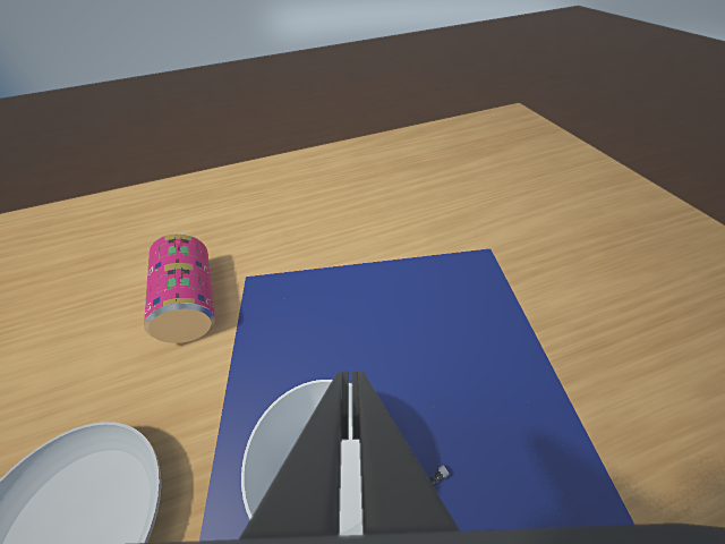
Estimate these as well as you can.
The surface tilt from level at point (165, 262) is 0°.
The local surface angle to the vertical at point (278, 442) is 18°.
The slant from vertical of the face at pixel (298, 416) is 18°.
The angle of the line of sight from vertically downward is 41°.
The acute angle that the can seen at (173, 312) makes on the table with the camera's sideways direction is 68°.
